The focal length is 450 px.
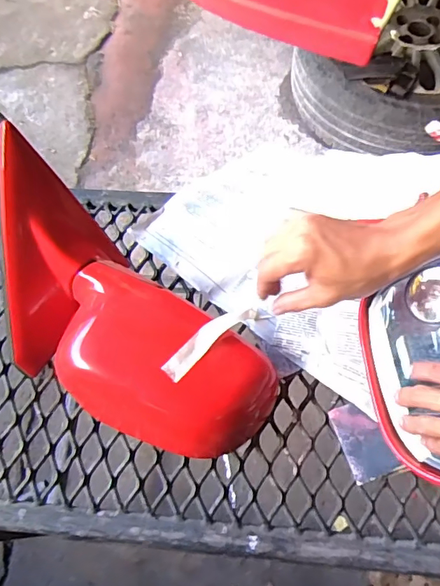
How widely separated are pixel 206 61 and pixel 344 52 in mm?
855

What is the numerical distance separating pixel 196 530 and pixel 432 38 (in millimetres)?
1270

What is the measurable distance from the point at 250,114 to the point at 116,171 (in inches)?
16.71

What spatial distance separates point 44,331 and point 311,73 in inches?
37.41

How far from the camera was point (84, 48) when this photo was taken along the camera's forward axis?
1486 mm

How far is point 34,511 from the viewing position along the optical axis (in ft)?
1.43

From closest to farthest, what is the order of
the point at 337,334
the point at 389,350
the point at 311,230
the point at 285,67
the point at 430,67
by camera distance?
the point at 311,230
the point at 389,350
the point at 337,334
the point at 430,67
the point at 285,67

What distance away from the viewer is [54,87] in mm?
1399

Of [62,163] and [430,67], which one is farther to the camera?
[62,163]

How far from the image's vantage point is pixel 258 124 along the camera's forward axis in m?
1.30

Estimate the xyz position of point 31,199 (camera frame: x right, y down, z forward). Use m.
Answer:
(-0.179, -0.089, 0.427)

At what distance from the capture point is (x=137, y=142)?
1295mm

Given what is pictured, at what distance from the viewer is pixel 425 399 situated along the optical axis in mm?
359

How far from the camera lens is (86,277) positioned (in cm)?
44.4

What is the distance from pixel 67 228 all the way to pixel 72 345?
0.12m

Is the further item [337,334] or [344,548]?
[337,334]

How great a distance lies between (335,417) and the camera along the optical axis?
448mm

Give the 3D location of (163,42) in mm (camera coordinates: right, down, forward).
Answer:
(-188, -837, 1502)

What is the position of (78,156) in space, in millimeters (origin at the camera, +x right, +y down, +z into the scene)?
(-406, -389, 1286)

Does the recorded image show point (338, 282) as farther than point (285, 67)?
No

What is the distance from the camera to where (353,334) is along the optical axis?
1.571 feet

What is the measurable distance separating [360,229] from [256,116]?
1.07 metres

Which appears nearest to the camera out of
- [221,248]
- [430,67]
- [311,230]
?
[311,230]
